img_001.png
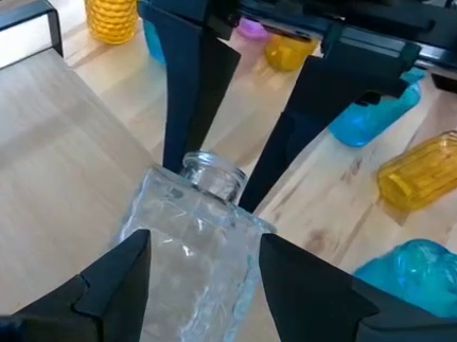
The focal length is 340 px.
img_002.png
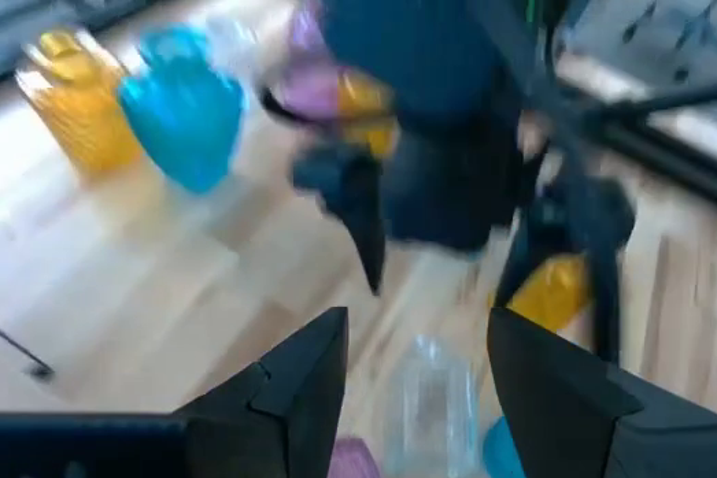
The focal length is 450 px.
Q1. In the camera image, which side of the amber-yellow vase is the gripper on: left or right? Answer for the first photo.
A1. Right

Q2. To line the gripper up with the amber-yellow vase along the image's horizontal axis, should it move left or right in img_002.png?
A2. Left

